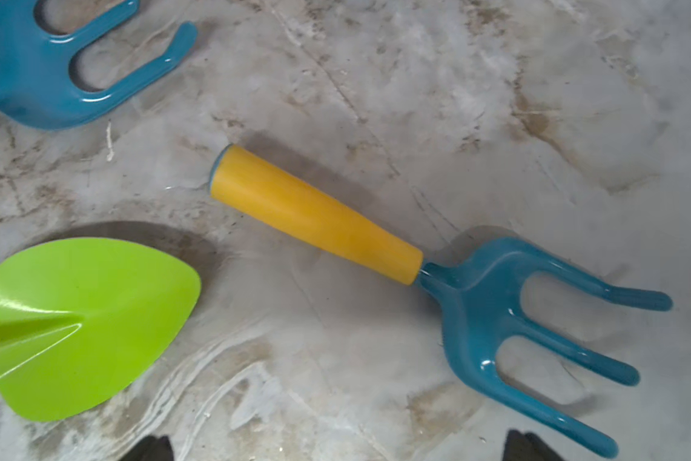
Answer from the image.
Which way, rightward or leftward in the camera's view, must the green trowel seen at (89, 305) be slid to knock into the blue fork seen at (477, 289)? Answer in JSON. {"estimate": "rightward"}
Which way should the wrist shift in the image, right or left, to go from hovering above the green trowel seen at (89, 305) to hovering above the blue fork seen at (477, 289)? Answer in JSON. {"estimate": "right"}
